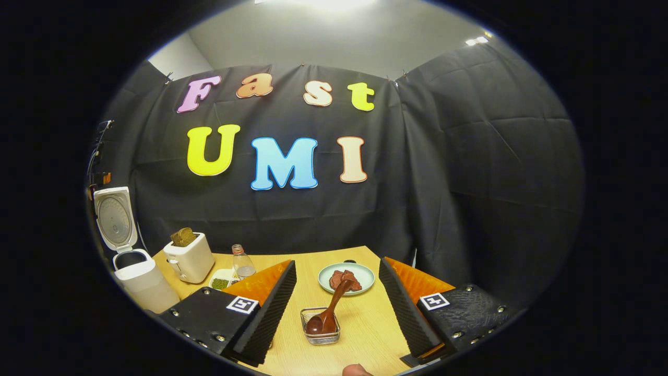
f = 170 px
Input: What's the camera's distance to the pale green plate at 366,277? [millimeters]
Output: About 509 millimeters.
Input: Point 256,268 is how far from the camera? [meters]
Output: About 0.572 meters.
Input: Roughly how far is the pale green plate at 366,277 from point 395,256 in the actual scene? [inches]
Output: Around 17.4 inches, point to point.
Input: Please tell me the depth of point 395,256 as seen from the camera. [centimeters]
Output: About 87.2 centimeters.
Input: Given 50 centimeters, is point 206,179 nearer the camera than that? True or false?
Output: False.
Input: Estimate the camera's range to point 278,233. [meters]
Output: 0.837 meters.
